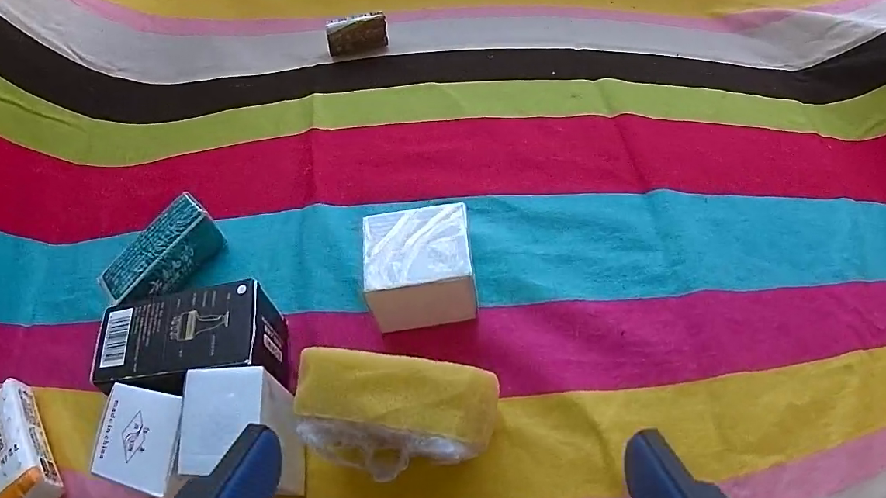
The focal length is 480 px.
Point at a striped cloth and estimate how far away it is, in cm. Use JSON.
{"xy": [738, 156], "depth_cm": 25.4}
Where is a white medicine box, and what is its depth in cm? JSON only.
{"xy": [414, 254], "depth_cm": 18.5}
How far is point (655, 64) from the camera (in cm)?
30.7
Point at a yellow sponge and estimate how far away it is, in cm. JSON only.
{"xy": [371, 411], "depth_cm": 14.0}
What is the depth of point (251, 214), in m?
0.247
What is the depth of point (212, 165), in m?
0.272
